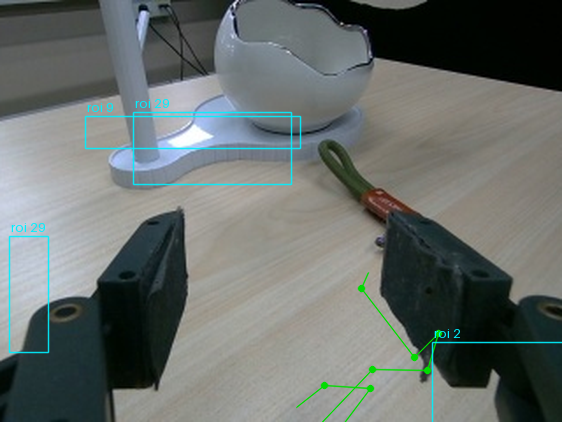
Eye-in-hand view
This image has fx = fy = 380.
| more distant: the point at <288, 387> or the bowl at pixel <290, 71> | the bowl at pixel <290, 71> |
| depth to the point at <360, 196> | 256 millimeters |
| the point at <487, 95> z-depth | 467 millimeters |
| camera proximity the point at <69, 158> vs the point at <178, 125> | the point at <69, 158> |
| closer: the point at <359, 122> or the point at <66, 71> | the point at <359, 122> |
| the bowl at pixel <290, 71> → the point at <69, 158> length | 198 millimeters |
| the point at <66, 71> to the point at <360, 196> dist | 1204 millimeters |
